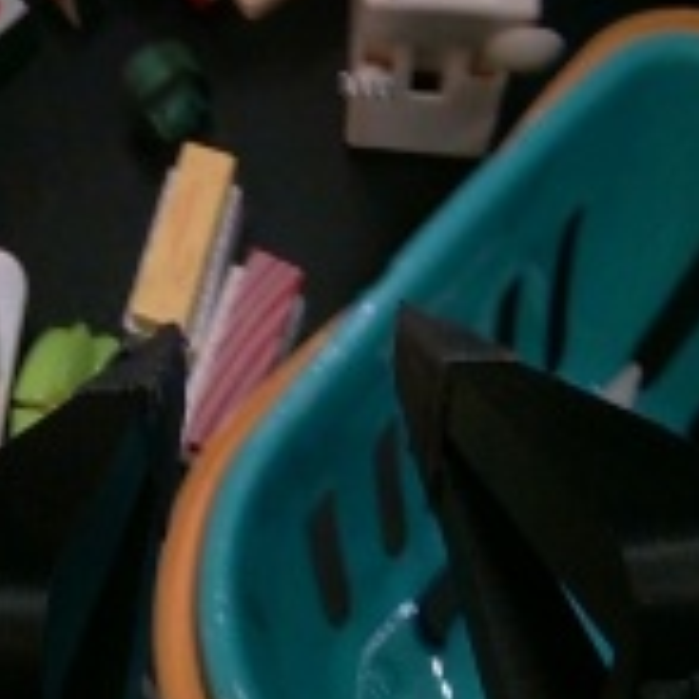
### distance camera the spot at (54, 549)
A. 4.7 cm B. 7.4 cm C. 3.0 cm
B

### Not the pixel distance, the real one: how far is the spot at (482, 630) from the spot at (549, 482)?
3.2 cm.

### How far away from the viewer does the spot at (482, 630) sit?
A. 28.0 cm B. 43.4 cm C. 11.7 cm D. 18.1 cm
C

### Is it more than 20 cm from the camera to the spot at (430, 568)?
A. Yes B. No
A

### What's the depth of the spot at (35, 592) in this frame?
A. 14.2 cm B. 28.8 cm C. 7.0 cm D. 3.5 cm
C

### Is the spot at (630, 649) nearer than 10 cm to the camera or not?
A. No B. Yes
B

